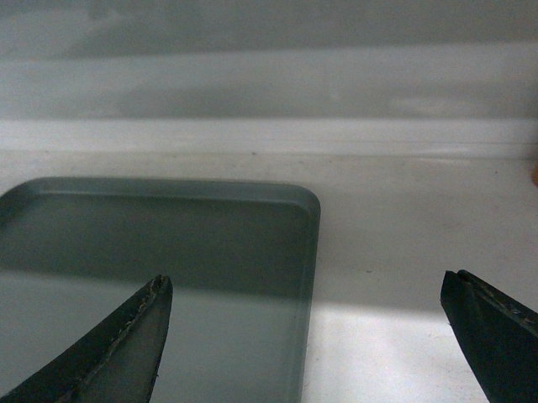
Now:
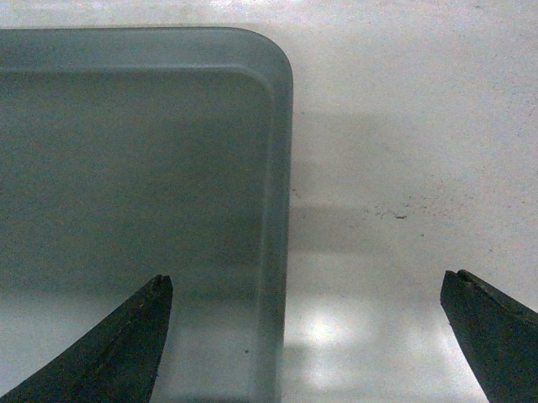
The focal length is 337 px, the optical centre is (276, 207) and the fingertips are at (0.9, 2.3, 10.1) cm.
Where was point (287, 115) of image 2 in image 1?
[317, 225]
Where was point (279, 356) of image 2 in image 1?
[308, 319]
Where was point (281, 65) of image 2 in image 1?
[315, 202]
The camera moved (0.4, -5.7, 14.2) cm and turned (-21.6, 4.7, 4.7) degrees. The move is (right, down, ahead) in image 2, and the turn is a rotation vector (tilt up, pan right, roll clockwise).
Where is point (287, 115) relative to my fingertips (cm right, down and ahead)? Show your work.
In image 1: (317, 225)
Lens distortion: small, but the point shifts too little to triangulate reliably
Depth by eye ≈ 14.4 cm
Right of the camera = (x - centre x) · depth / focal length = (287 - 276) · 14.4 / 337 = 0.5 cm
Down from the camera = (y - centre y) · depth / focal length = (115 - 207) · 14.4 / 337 = -3.9 cm
From the fingertips = (right, down, depth) - fingertips = (0.5, -3.9, 14.4) - (0.9, 2.3, 10.1) = (-0.4, -6.2, 4.3) cm
Between the fingers? no
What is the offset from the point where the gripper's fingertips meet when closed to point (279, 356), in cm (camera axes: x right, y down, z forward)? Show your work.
In image 1: (308, 319)
Lens distortion: small
With the camera's turn undone = (308, 319) rotated by (21.6, -4.7, -4.7) degrees = (283, 186)
Shift in y = 186 - 356 = -170 px
Pixels from centre = 186 - 207 = -21 px
Depth = (focal length · move down - pixels from centre · move ahead) / shift = (337 · (-5.7) - (-21) · 14.2) / (-170) = (-1920.9 - (-298.2)) / (-170) = -1622.7 / (-170) = 9.5 cm
Right of the camera = (x - centre x) · depth / focal length = (279 - 276) · 9.5 / 337 = 0.1 cm
Down from the camera = (y - centre y) · depth / focal length = (356 - 207) · 9.5 / 337 = 4.2 cm
From the fingertips = (right, down, depth) - fingertips = (0.1, 4.2, 9.5) - (0.9, 2.3, 10.1) = (-0.8, 1.9, -0.6) cm
Between the fingers? maybe
